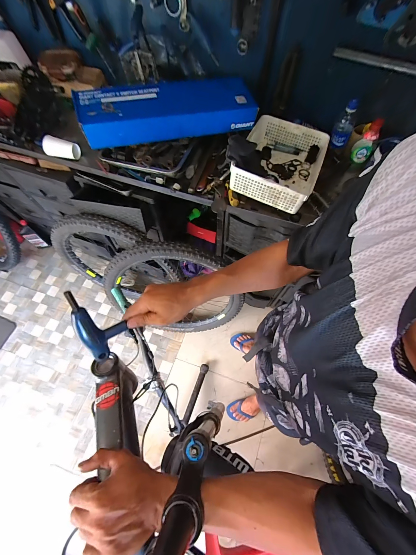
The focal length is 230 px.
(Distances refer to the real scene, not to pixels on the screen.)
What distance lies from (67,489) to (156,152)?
1.594m

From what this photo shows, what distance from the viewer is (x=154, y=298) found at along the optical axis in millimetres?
386

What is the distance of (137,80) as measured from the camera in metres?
0.771

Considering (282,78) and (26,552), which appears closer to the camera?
(282,78)

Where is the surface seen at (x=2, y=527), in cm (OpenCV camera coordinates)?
(-98.7, 121.0, 106.5)

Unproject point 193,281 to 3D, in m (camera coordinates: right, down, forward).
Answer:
(-0.027, 0.009, 0.421)

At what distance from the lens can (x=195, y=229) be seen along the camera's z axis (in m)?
1.401

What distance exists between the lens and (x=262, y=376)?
21.29 inches

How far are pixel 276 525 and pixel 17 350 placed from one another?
1653 mm

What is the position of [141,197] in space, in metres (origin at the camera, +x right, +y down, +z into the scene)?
(-0.263, -0.310, 0.928)

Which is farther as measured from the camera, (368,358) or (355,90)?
(355,90)

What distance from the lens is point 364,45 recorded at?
0.633m

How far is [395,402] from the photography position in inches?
7.09

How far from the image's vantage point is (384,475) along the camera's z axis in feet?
0.614

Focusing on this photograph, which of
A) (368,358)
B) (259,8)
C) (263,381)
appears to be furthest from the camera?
(259,8)

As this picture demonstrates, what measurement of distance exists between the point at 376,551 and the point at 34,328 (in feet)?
5.763

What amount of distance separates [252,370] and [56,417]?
1.125 metres

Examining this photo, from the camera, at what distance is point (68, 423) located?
1.216 meters

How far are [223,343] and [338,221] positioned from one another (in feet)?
3.965

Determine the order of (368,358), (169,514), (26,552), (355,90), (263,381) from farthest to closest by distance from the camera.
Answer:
(26,552)
(355,90)
(263,381)
(169,514)
(368,358)

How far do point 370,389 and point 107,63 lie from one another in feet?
4.145

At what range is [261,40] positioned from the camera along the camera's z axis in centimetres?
71.9
